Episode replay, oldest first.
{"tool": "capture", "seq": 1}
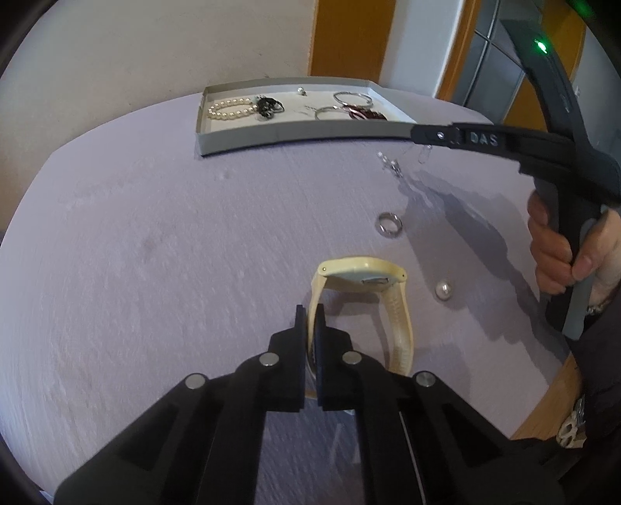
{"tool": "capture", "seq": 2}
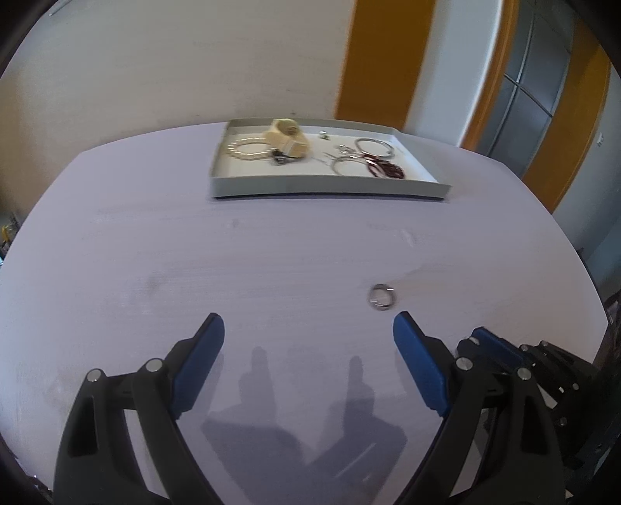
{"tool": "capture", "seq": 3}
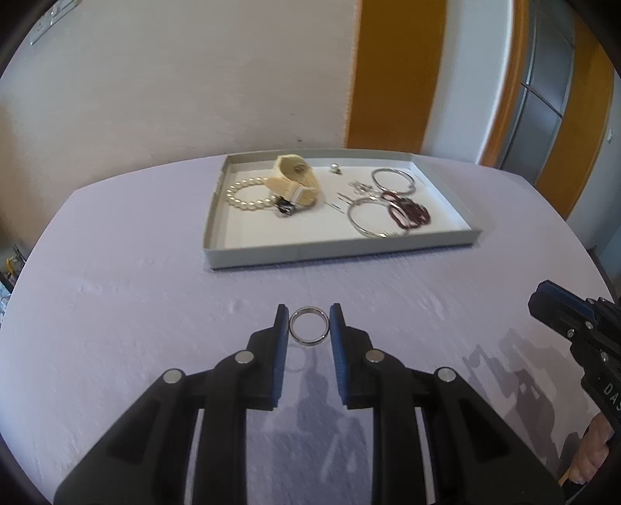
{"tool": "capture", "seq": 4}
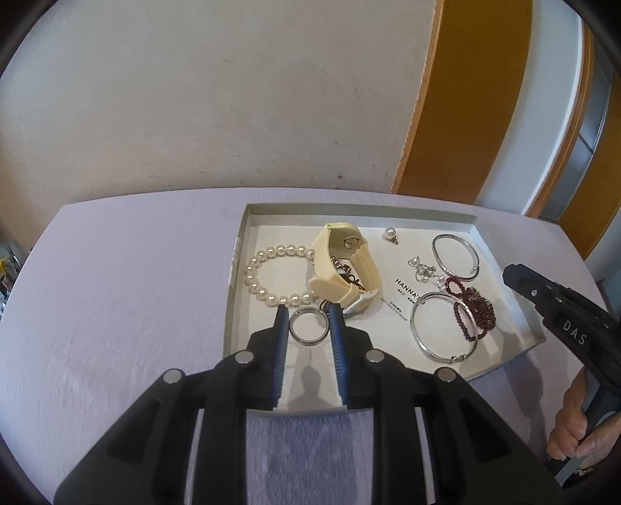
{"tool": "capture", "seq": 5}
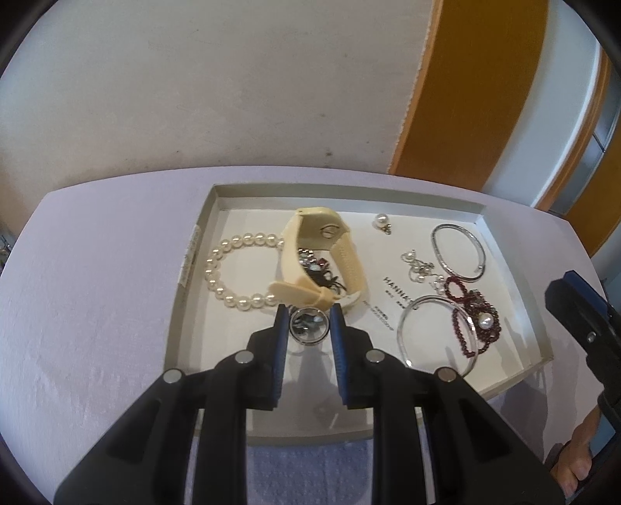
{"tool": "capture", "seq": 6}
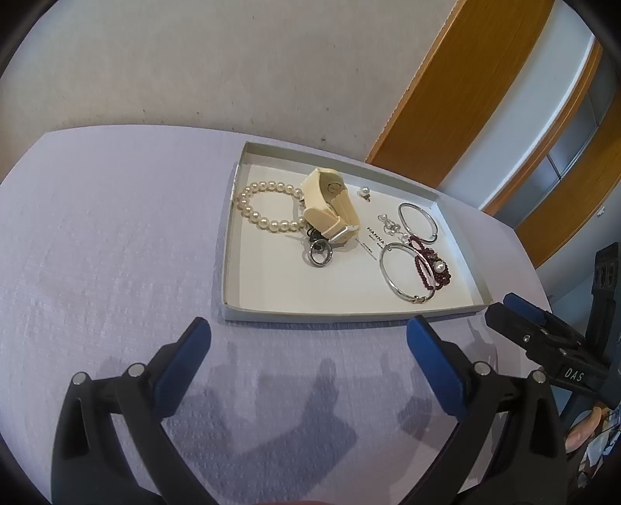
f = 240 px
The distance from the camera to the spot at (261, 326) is 0.157 m.
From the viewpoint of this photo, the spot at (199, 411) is 0.109 m away.
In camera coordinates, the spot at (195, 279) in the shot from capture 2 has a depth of 0.174 m.
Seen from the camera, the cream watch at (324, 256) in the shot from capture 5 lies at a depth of 0.188 m.
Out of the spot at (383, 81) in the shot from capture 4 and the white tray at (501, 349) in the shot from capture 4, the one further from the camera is the spot at (383, 81) in the shot from capture 4.
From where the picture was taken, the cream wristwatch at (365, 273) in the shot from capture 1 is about 0.110 m away.
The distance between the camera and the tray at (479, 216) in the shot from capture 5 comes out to 0.230 m.
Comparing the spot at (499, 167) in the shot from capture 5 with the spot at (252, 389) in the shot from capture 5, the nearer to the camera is the spot at (252, 389) in the shot from capture 5.
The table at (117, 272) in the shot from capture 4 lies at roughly 0.190 m from the camera.
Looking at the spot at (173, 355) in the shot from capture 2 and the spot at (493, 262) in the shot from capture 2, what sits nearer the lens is the spot at (173, 355) in the shot from capture 2.
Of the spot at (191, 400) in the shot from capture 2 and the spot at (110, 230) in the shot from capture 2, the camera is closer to the spot at (191, 400) in the shot from capture 2.
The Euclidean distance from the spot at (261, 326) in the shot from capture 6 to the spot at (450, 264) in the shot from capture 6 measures 0.257 m.
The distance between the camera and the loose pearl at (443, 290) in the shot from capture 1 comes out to 0.148 m.
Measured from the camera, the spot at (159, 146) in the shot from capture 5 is 0.239 m away.
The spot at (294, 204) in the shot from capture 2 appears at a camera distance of 0.244 m.
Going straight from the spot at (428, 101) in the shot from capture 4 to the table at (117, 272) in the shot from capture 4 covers 0.407 m.
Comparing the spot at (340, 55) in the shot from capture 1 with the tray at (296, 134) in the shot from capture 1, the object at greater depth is the spot at (340, 55) in the shot from capture 1.
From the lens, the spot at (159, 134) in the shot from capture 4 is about 0.241 m away.
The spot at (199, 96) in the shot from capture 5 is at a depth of 0.199 m.
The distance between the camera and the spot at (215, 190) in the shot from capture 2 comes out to 0.225 m.
